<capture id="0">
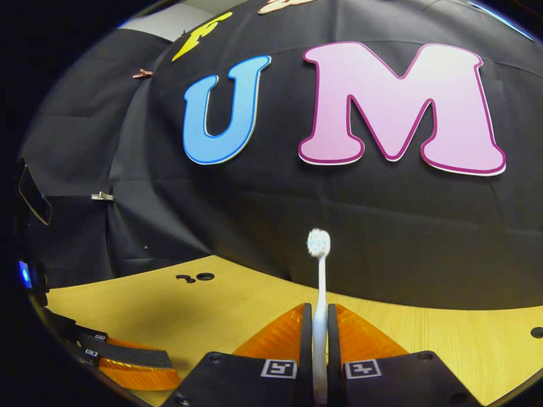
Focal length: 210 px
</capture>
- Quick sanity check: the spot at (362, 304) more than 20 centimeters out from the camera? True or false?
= True
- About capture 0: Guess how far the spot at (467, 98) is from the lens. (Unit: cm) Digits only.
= 17.6
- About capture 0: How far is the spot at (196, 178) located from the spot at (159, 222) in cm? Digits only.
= 30.7
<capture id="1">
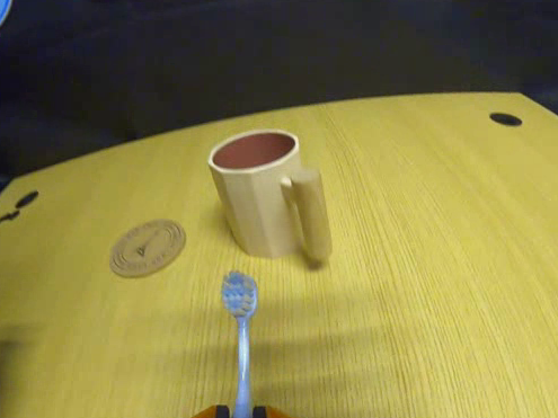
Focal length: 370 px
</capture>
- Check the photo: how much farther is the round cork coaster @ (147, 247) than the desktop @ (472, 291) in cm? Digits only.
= 12.6
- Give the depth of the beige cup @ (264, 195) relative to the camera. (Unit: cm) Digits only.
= 28.4
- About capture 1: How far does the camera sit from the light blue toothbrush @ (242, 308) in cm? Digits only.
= 15.7
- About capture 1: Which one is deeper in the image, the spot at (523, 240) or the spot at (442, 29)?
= spot at (442, 29)
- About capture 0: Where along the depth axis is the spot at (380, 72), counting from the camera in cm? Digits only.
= 25.8
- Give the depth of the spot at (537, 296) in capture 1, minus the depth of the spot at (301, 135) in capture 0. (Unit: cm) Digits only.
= -14.3
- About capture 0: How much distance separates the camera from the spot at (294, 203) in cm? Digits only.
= 41.2
